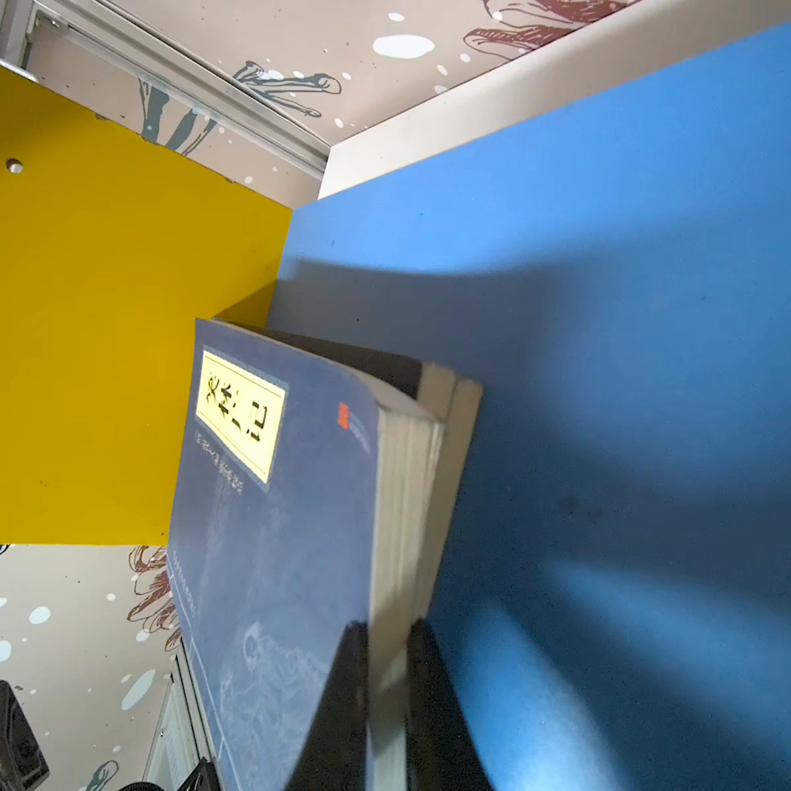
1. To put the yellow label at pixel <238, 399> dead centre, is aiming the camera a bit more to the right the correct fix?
No.
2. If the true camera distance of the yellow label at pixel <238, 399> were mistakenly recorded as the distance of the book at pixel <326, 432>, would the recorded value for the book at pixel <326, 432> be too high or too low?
Too high.
